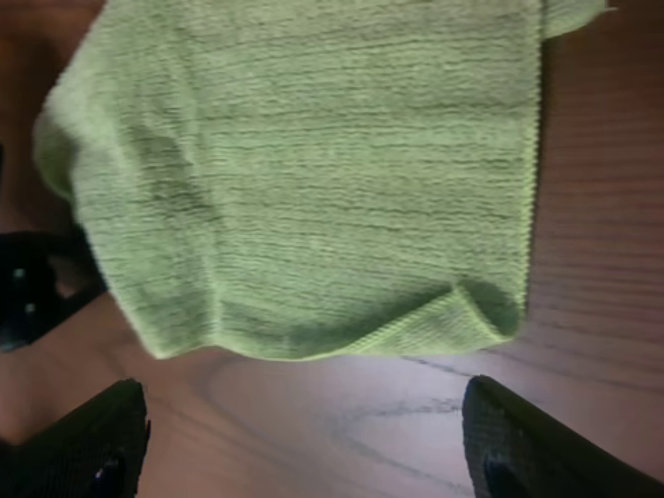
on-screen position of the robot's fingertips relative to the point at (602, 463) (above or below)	above
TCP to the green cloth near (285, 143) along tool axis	13.9 cm
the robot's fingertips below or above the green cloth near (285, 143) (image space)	below
